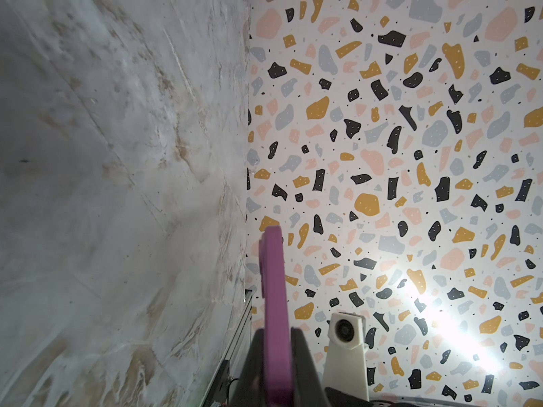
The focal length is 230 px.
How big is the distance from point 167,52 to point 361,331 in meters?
0.32

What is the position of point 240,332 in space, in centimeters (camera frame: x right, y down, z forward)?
(-7.2, 28.3, 52.5)

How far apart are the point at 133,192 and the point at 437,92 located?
0.63 meters

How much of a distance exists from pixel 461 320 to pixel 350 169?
489 mm

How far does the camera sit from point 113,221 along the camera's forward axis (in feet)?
0.55

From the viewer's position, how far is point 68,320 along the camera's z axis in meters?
0.14

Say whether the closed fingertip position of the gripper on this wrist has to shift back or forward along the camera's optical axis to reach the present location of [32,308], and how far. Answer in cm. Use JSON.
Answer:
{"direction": "forward", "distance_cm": 2.7}

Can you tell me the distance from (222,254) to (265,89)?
0.39m

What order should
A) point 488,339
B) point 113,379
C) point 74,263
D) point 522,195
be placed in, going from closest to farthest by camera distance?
point 74,263, point 113,379, point 522,195, point 488,339

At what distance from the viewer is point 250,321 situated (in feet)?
2.10

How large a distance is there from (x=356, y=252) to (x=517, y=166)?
0.42 metres

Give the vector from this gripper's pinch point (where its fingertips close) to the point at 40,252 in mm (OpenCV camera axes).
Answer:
(-121, -32, 30)

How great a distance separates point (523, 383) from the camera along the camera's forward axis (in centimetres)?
57.5

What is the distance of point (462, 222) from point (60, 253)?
2.411ft

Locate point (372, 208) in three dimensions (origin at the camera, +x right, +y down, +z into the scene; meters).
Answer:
(0.256, 0.014, 0.570)

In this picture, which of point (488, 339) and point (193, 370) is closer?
point (193, 370)

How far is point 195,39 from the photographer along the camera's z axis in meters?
0.27

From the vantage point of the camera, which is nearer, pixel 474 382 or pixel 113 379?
pixel 113 379

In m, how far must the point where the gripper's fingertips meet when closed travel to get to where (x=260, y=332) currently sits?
0.01

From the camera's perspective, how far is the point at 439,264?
1.878ft

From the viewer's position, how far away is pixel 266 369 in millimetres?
66

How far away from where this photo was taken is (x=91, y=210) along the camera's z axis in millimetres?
150

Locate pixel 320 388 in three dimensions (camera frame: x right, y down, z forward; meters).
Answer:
(0.014, 0.048, 0.061)

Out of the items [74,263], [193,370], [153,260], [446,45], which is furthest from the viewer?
[446,45]

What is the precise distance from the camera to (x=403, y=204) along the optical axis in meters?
0.56

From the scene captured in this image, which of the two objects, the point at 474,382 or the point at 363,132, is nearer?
the point at 363,132

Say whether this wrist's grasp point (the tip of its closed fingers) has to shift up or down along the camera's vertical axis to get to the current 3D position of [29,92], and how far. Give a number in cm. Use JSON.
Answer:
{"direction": "up", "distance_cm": 10.5}
